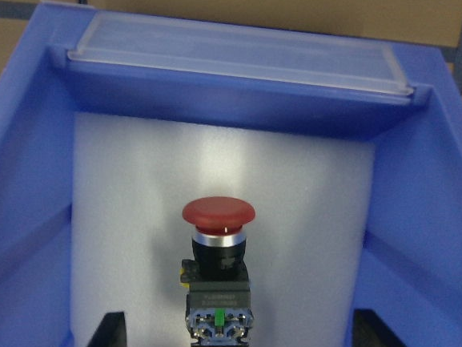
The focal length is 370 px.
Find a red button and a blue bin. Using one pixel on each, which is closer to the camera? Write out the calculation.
Red button: at (219, 216), depth ≈ 18.7 cm
Blue bin: at (11, 175), depth ≈ 14.7 cm
Comparison: 14.7 < 18.7
Closer: blue bin
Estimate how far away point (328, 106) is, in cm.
18.0
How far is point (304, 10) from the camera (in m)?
0.226
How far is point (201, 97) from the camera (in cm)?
18.2
